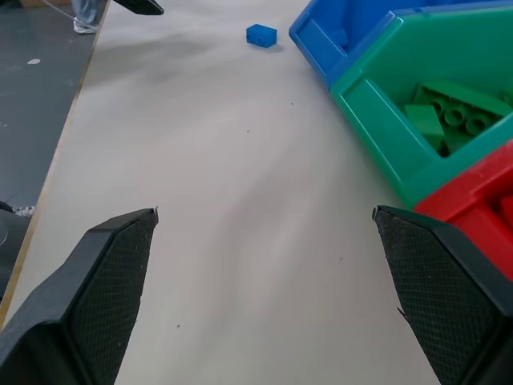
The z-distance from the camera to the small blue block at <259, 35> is 36.3 cm.
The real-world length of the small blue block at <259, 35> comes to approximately 3.5 cm.
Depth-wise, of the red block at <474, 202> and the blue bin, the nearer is the red block.
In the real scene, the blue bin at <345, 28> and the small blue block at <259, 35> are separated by 9.6 cm, point to point.
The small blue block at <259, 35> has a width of 2.5 cm.
